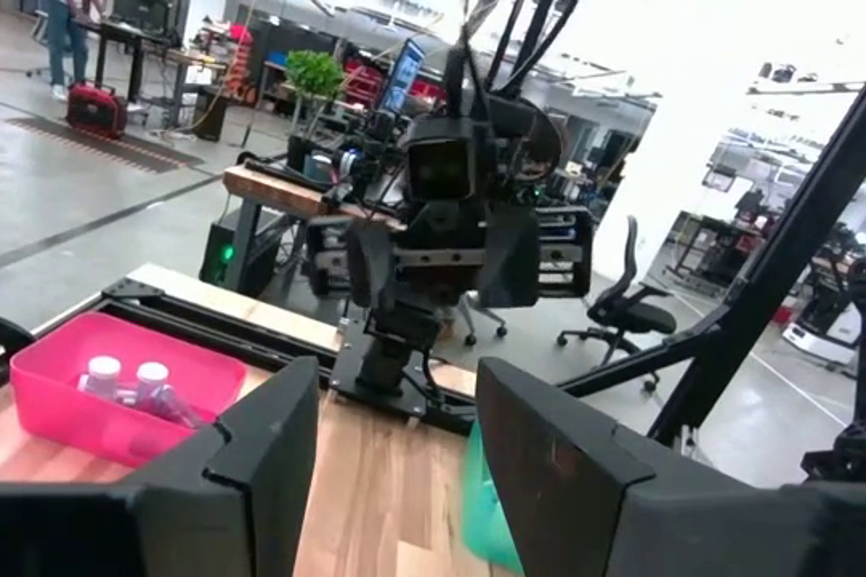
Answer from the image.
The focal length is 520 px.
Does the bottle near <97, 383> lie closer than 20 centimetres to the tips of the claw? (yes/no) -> No
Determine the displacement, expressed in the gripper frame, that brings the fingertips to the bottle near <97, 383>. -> 25.3 centimetres to the left, 18.6 centimetres down and 32.0 centimetres forward
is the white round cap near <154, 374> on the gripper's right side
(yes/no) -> No
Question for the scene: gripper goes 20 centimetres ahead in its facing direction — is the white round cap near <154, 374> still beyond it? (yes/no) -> Yes
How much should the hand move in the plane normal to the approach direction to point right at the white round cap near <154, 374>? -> 20.6 centimetres to the left and 18.6 centimetres down
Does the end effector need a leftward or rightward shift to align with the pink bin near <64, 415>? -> Left
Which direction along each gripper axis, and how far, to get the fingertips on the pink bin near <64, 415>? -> 26.7 centimetres to the left, 19.9 centimetres down and 28.7 centimetres forward
